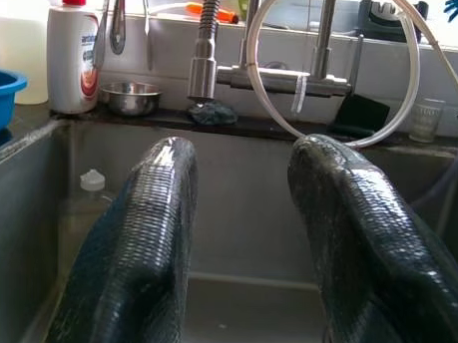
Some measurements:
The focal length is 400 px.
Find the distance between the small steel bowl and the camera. 521 mm
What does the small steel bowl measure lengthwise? 84 mm
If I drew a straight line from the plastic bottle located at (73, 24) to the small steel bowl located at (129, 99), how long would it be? 115 mm
